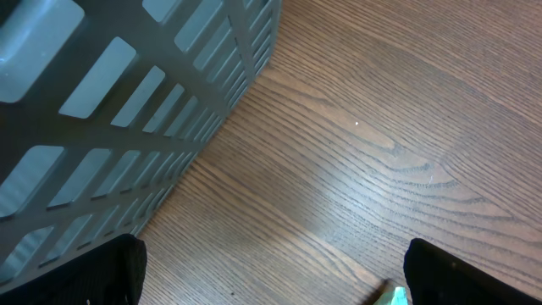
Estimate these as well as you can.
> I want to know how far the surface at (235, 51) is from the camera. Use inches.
7.2 inches
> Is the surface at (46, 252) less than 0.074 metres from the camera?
no
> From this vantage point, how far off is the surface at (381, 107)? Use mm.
280 millimetres
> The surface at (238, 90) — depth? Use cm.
25.3 centimetres
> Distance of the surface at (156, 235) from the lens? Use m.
0.285 metres
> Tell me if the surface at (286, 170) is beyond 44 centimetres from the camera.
no
